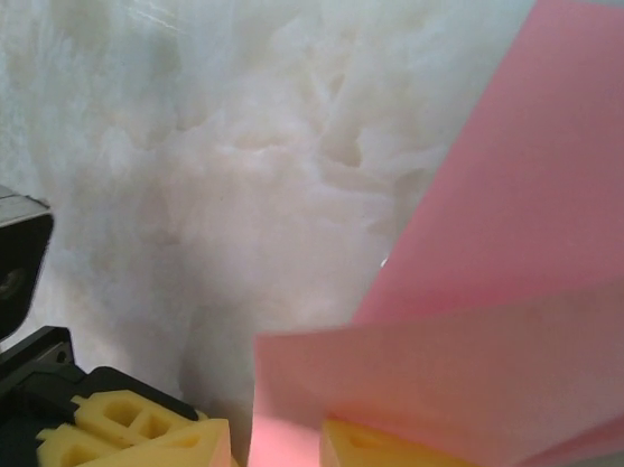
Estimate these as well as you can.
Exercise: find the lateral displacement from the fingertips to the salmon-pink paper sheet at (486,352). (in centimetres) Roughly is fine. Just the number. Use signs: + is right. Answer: 4
